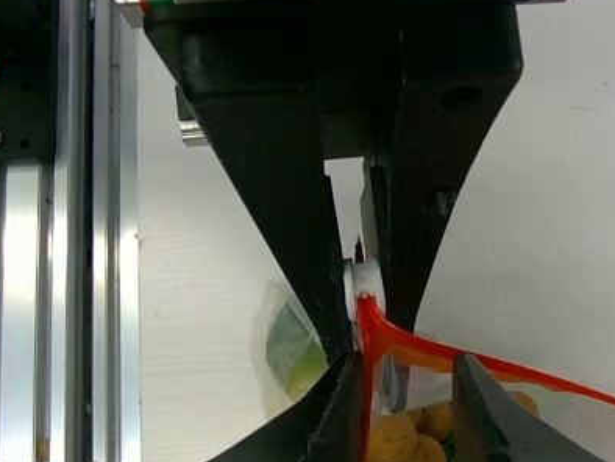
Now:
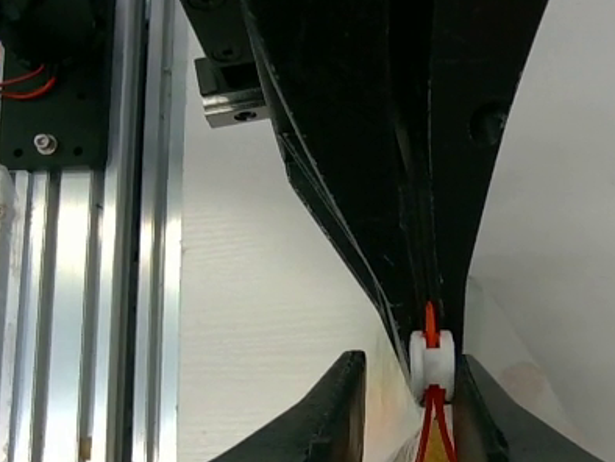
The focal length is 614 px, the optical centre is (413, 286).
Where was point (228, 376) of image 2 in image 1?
[191, 369]
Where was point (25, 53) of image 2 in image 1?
out of view
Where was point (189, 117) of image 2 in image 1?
[142, 113]
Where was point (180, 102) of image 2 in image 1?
[131, 96]
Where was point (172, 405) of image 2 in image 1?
[134, 401]
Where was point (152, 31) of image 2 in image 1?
[98, 25]
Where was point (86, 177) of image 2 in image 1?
[34, 170]
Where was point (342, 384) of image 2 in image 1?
on the gripper
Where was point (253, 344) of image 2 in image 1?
[216, 334]
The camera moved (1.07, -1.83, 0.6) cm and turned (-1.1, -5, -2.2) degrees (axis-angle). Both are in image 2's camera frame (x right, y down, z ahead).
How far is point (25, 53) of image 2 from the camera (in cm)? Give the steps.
Same point in image 1: out of view, so can't triangulate
Estimated depth ≈ 39.6 cm
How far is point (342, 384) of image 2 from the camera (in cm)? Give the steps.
Same point in image 1: it moves with the camera, so can't triangulate
Estimated depth ≈ 11.8 cm
